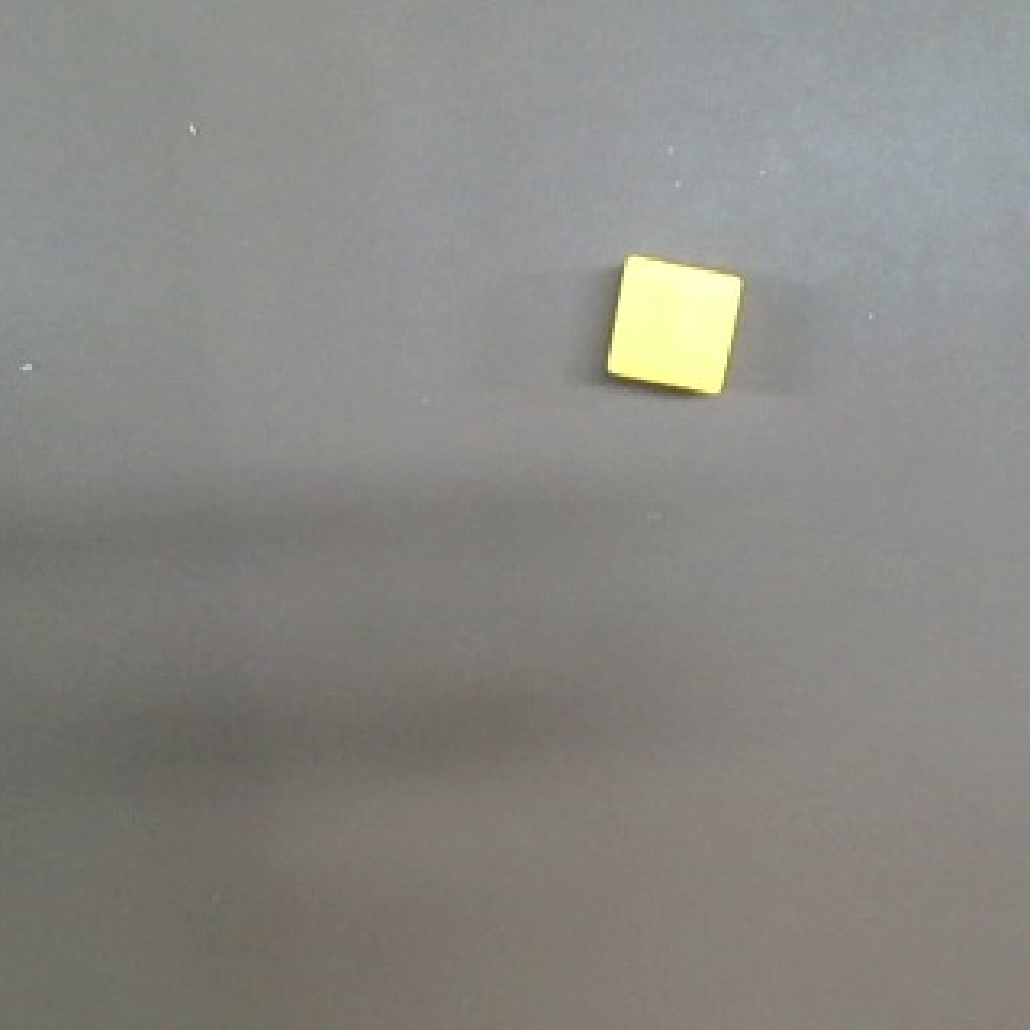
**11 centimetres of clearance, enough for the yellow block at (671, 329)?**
Yes

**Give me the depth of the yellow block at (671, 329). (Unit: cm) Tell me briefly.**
The distance between the lens and the yellow block at (671, 329) is 53.0 centimetres.

